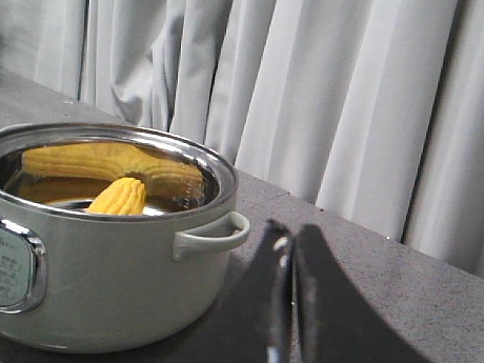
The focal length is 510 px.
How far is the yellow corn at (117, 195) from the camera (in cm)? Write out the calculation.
Real size: about 4.8 cm
Edge pixels: (97, 195), (145, 195)
Apparent size = 145 - 97 = 48 px
Distance = focal length * real size / apparent size = 510 * 4.8 / 48 = 51.0 cm
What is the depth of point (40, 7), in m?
1.22
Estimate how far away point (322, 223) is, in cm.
77.9
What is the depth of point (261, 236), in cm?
70.0
